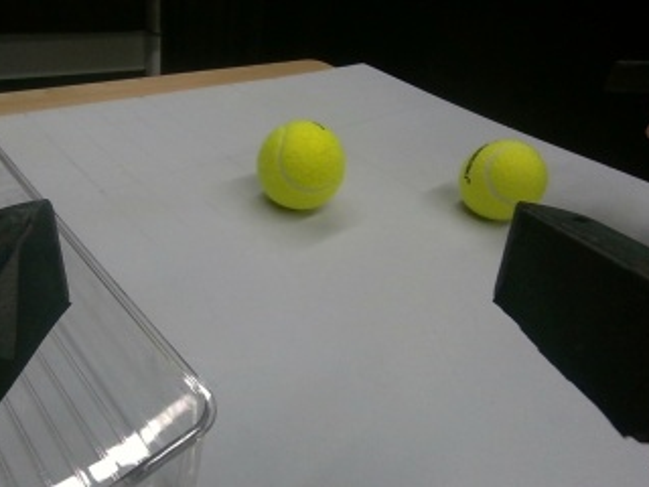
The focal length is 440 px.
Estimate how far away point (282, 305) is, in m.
0.262
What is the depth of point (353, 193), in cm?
38.2
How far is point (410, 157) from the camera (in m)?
0.464
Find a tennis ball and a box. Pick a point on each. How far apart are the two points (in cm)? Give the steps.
Tennis ball: at (301, 157), depth ~ 30.5 cm
Box: at (102, 421), depth ~ 18.9 cm
Difference across the image ~ 16.6 cm
Depth difference = 30.5 - 18.9 = 11.6 cm
Total distance = sqrt(difference across the image**2 + depth difference**2) = sqrt(16.6**2 + 11.6**2) = 20.3 cm
